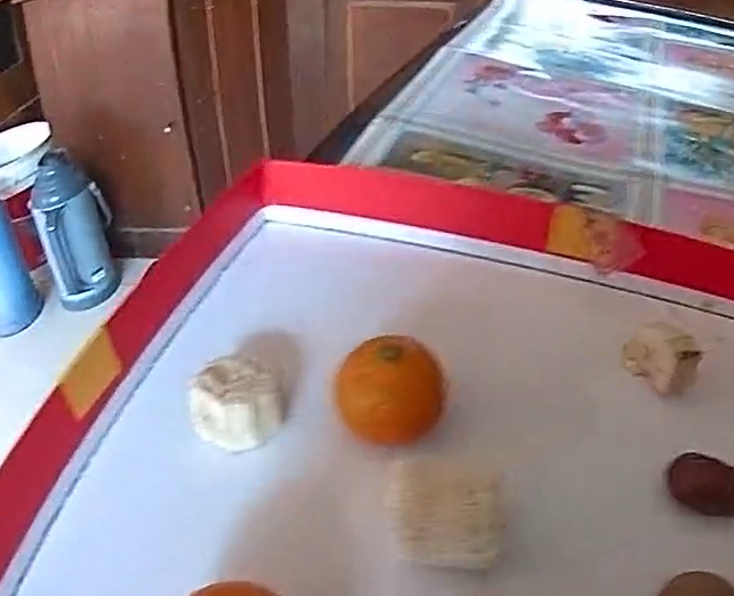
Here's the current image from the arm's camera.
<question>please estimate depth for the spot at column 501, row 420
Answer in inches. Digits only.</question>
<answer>8.2</answer>
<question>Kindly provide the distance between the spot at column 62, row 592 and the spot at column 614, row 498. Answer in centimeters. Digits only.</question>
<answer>15.9</answer>
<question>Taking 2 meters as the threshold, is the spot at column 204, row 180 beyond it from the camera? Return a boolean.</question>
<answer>False</answer>
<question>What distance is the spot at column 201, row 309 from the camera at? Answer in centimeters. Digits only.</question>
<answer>25.4</answer>
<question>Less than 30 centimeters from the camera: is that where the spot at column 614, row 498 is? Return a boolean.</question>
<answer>True</answer>
